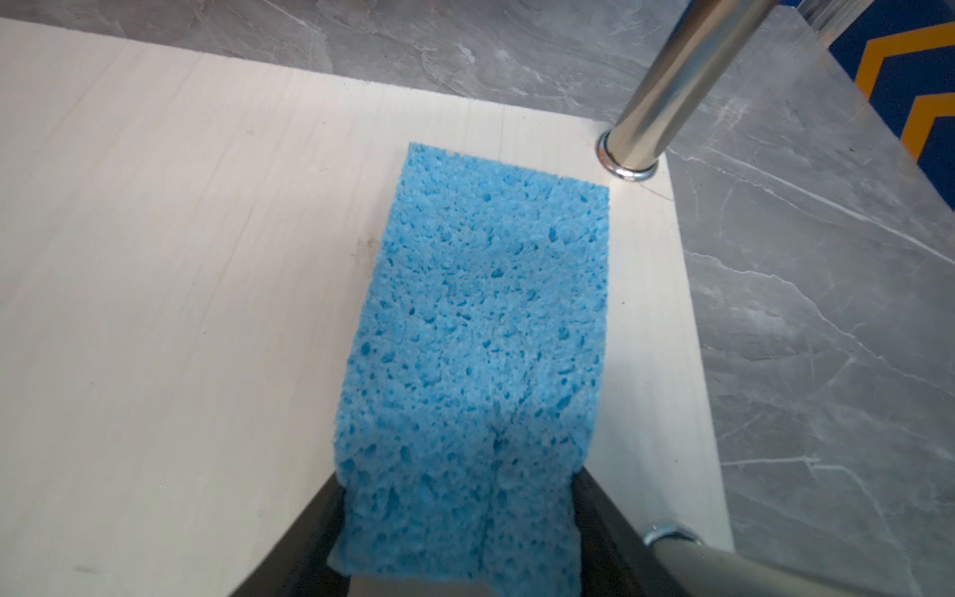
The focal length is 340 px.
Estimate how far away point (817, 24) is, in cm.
39.6
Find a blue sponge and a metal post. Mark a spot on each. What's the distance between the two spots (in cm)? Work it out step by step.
Blue sponge: at (472, 386), depth ≈ 9.3 cm
Metal post: at (714, 28), depth ≈ 10.9 cm
Difference across the image ≈ 13.2 cm
Depth difference = 10.9 - 9.3 = 1.6 cm
Total distance = sqrt(difference across the image^2 + depth difference^2) = sqrt(13.2^2 + 1.6^2) = 13.3 cm
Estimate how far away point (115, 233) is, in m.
0.12
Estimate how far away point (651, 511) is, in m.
0.10
